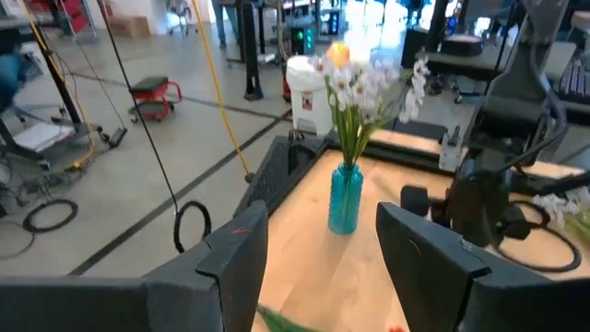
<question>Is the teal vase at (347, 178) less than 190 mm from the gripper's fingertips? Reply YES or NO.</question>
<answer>NO</answer>
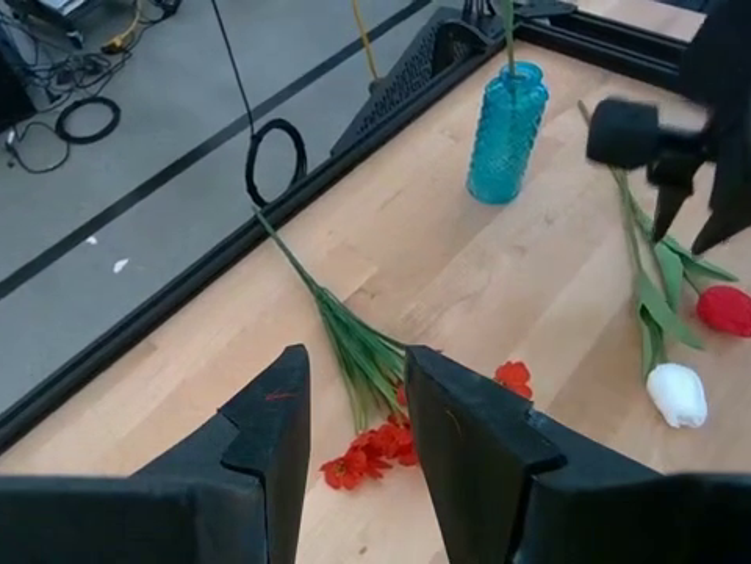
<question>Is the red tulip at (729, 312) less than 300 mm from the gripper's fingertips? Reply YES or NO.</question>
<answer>NO</answer>
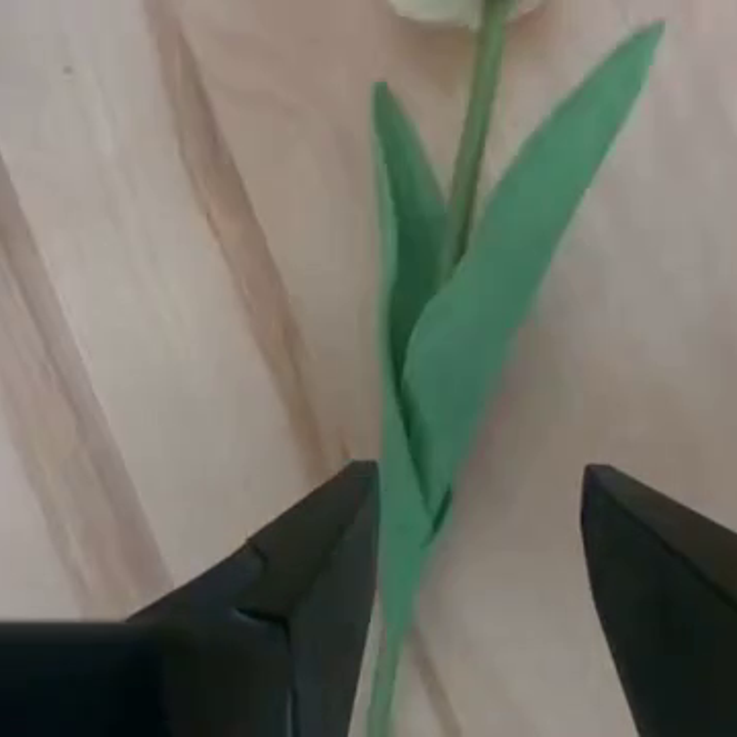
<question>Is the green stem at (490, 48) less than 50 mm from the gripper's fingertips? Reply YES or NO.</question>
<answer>NO</answer>
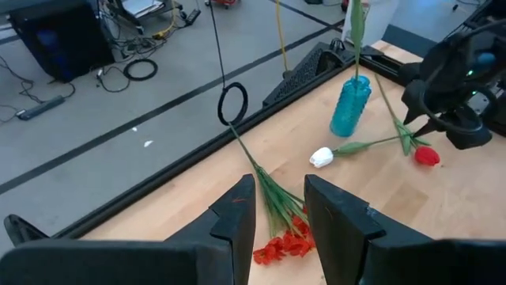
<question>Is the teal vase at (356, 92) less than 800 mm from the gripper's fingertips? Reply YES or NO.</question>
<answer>YES</answer>
